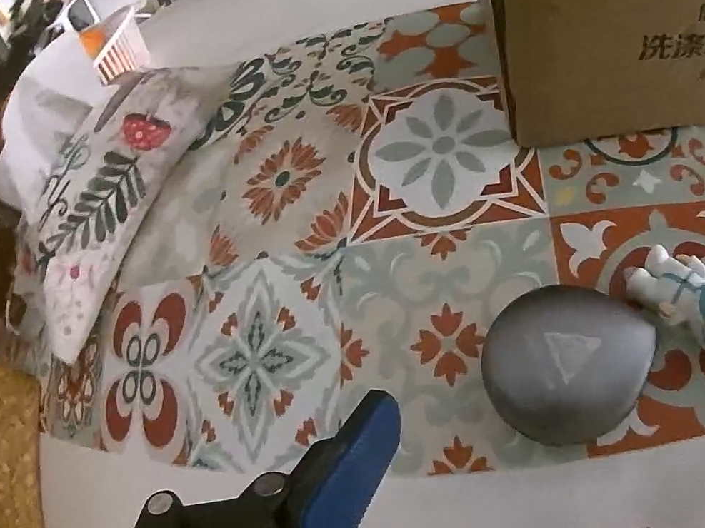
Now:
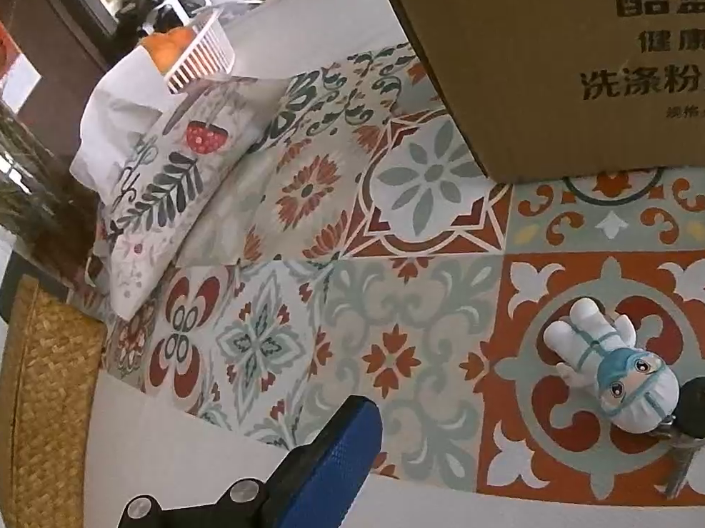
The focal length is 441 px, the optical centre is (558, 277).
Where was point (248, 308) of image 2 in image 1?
[233, 320]
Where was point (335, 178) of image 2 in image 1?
[318, 161]
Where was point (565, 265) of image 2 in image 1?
[615, 221]
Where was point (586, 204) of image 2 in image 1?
[615, 164]
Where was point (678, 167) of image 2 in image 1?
[687, 128]
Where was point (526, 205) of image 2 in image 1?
[556, 169]
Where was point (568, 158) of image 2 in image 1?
[603, 119]
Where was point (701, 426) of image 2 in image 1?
out of view
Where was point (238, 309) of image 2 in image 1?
[219, 323]
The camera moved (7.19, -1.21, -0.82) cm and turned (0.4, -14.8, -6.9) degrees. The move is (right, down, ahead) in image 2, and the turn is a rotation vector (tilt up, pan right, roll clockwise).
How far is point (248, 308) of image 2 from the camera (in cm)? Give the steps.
In image 1: (233, 320)
Lens distortion: too large to triangulate
Depth ~ 21.0 cm
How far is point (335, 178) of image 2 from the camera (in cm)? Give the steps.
In image 1: (318, 161)
Lens distortion: too large to triangulate
Depth ~ 23.8 cm
